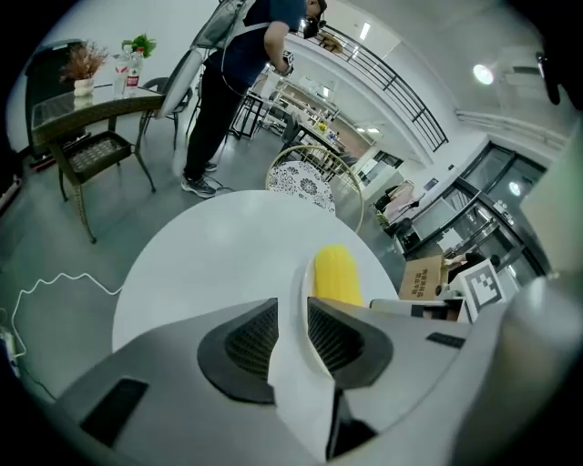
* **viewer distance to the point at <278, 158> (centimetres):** 57.9
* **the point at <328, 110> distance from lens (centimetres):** 335.3
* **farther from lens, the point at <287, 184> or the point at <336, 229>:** point at <287, 184>
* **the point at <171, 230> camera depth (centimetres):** 11.7
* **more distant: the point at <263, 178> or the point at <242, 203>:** point at <263, 178>
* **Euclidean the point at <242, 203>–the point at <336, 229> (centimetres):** 21.9
